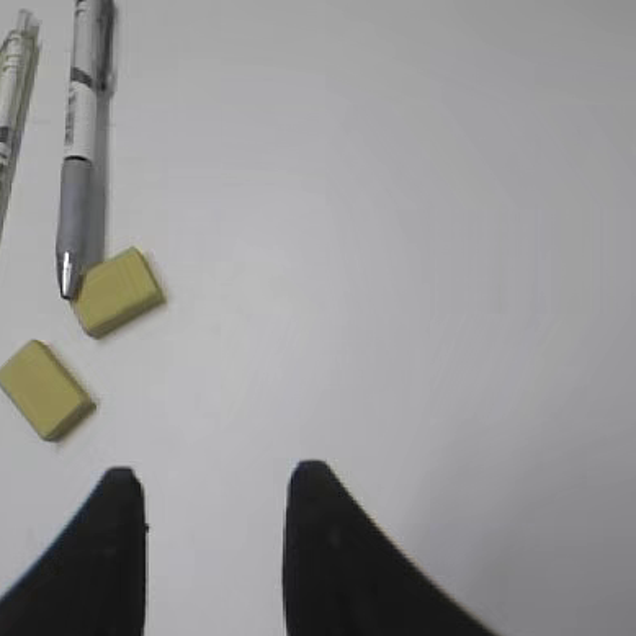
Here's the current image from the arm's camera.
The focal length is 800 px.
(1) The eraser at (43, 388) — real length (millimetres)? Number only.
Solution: 33
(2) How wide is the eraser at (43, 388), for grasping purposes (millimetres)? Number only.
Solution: 22
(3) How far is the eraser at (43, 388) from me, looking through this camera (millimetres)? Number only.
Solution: 279
